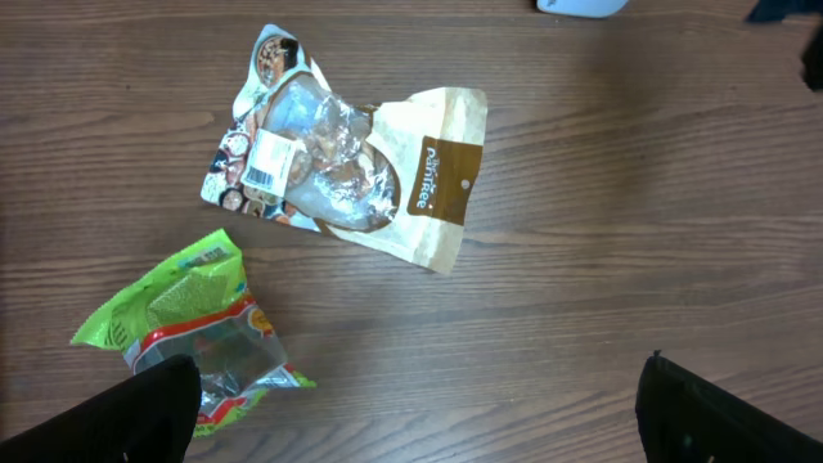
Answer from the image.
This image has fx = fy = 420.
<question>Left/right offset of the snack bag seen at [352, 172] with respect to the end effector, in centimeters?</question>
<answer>left by 5.1 cm</answer>
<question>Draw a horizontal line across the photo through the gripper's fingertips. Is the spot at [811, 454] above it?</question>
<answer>no</answer>
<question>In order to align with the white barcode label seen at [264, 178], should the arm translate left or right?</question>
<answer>left</answer>
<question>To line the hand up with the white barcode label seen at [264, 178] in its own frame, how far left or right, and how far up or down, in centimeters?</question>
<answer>left by 12.3 cm, then down by 3.9 cm</answer>
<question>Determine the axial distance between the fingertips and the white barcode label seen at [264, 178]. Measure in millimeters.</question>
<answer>258 mm</answer>
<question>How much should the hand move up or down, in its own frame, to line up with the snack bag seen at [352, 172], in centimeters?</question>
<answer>down by 3.8 cm</answer>
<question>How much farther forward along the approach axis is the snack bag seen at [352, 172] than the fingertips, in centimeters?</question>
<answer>27.0 cm</answer>
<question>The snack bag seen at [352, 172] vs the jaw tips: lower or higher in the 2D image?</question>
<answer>higher</answer>
